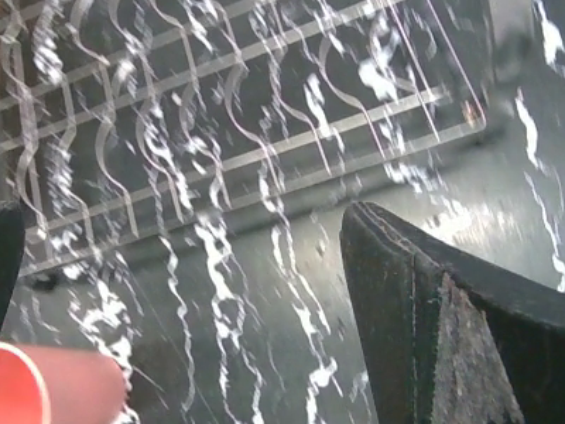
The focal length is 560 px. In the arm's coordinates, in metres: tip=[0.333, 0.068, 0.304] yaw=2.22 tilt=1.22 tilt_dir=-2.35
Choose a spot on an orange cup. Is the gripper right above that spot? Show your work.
Orange cup: at (50, 397)
Going straight down, the gripper lands at: (334, 284)
Gap right in the picture ≈ -0.154 m
Gap up in the picture ≈ -0.070 m
Picture right, in the arm's axes = (cos(yaw), sin(yaw)) = (cos(2.22), sin(2.22)) = (-0.605, 0.797)
Picture up, in the arm's axes = (-sin(yaw), cos(yaw)) = (-0.797, -0.605)
Move = gap right · picture right + gap up · picture up = -0.154 · (-0.605, 0.797) + (-0.070) · (-0.797, -0.605) = (0.149, -0.080) m
Target = tip + move = (0.333, 0.068) + (0.149, -0.080) = (0.482, -0.012) m
Distance to move = √(0.149² + (-0.080)²) = 0.169 m
Lined up (within 0.02 m)? 0.169 ≥ 0.02, so no
